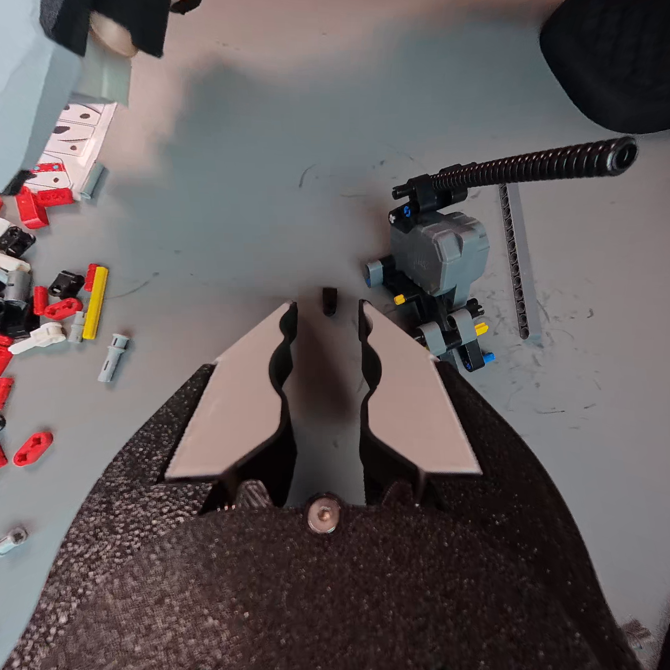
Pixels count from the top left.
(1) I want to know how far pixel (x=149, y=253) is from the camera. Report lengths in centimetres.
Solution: Depth: 16.0 centimetres.
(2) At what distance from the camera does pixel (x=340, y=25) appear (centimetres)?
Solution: The depth is 21.3 centimetres.
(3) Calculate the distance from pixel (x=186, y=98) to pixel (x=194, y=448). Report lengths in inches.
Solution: 9.0 inches
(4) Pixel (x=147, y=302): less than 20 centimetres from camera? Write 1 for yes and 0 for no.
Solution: 1
